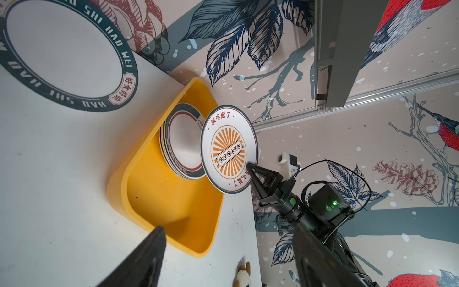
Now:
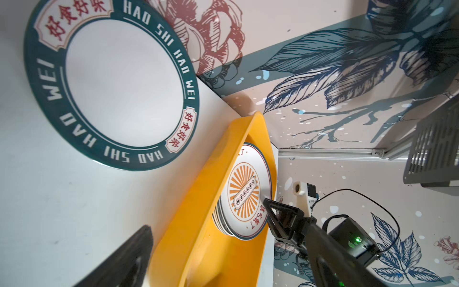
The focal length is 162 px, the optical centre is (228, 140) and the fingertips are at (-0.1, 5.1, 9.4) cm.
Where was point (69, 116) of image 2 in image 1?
[15, 63]
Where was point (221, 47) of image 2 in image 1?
[146, 22]
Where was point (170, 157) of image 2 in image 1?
[114, 107]
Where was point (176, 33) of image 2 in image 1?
[104, 13]
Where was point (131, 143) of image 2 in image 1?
[74, 93]
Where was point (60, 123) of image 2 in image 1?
[9, 66]
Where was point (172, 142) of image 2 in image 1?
[115, 98]
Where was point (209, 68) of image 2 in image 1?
[144, 43]
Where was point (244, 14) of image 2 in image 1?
out of view
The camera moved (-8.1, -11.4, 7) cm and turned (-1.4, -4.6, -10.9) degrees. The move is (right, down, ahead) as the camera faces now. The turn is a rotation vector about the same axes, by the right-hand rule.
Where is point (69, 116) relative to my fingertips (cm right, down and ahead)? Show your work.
Same point in image 1: (15, 63)
Lens distortion: small
Corrected for the turn = (15, 63) rotated by (1.4, 4.6, 10.9) degrees = (61, 30)
Parallax in y = 30 - 116 = -86 px
Pixels from centre = 30 - 140 = -110 px
Depth = (focal length * move down - pixels from centre * move ahead) / parallax = (162 * (-11.4) - (-110) * 7) / (-86) = (-1846.8 - (-770)) / (-86) = -1076.8 / (-86) = 12.5 cm
Right of the camera ≈ -12.4 cm
Down from the camera ≈ -1.7 cm
Offset = (right, down, depth) - fingertips = (-12.4, -1.7, 12.5) - (-0.1, 5.1, 9.4) = (-12.3, -6.8, 3.1) cm
Would the fingertips close on that exact spot? no
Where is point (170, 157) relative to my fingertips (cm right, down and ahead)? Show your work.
Same point in image 1: (114, 107)
Lens distortion: small
Corrected for the turn = (114, 107) rotated by (1.4, 4.6, 10.9) degrees = (140, 86)
Parallax in y = 86 - 157 = -71 px
Pixels from centre = 86 - 140 = -54 px
Depth = (focal length * move down - pixels from centre * move ahead) / parallax = (162 * (-11.4) - (-54) * 7) / (-71) = (-1846.8 - (-378)) / (-71) = -1468.8 / (-71) = 20.7 cm
Right of the camera = (x - centre x) * depth / focal length = (170 - 228) * 20.7 / 162 = -7.4 cm
Down from the camera = (y - centre y) * depth / focal length = (157 - 140) * 20.7 / 162 = 2.2 cm
Offset = (right, down, depth) - fingertips = (-7.4, 2.2, 20.7) - (-0.1, 5.1, 9.4) = (-7.3, -2.9, 11.3) cm
Would the fingertips close on that exact spot? no
